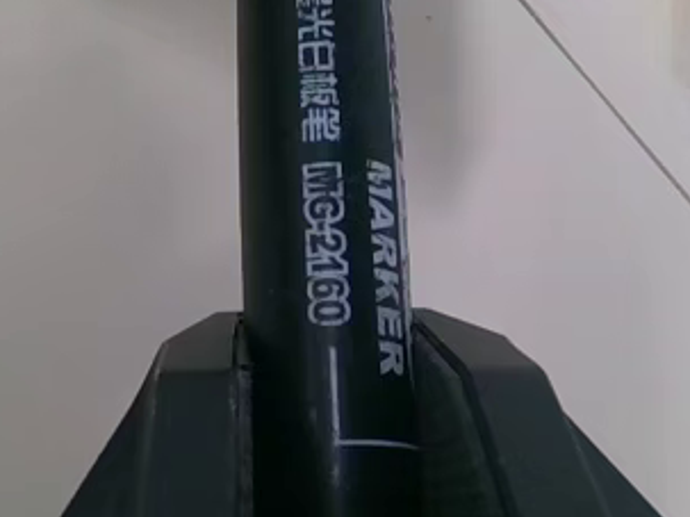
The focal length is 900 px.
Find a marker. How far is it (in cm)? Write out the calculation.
Pixel: (326, 269)
Edge pixels: (241, 203), (401, 196)
Apparent span = √((401 - 241)² + (203 - 196)²) = 160 px
Real span ≈ 1.6 cm
Depth = focal length · real span / apparent span = 900 · 1.6 / 160 = 9.0 cm
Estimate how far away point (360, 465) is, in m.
0.081
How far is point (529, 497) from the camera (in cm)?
6.3
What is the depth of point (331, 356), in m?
0.085
